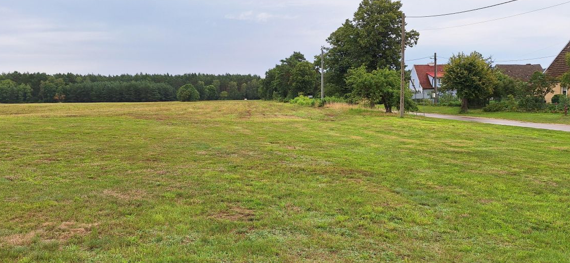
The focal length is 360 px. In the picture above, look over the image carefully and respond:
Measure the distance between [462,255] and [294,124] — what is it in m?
17.7

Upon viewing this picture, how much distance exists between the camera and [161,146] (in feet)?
37.1

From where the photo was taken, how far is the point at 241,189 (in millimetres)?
6202

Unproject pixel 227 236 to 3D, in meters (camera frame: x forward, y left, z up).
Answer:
(4.12, 0.67, -1.22)

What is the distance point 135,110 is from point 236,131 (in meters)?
27.7

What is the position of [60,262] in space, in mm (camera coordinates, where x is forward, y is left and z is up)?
(3356, 2158, -1262)

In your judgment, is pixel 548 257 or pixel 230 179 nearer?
pixel 548 257

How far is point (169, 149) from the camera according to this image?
10789 millimetres

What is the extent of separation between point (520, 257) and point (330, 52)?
44.5 m

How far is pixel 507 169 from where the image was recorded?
26.7ft

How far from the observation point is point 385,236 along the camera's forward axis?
422 centimetres

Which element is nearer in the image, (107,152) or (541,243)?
(541,243)

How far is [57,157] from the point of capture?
9.03 metres

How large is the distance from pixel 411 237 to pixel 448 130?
47.2 ft

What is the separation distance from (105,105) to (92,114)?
1304 inches

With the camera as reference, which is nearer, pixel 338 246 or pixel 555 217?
pixel 338 246

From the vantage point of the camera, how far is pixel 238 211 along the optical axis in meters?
5.02

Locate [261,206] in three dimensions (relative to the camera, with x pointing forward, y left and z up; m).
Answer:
(5.28, 0.35, -1.11)

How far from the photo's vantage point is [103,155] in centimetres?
953

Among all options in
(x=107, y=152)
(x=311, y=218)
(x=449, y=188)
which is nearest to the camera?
(x=311, y=218)

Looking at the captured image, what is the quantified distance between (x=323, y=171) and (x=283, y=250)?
4191mm

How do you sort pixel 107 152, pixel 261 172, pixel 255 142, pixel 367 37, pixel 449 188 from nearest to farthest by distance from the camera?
pixel 449 188, pixel 261 172, pixel 107 152, pixel 255 142, pixel 367 37

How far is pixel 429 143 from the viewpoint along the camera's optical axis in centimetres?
1274
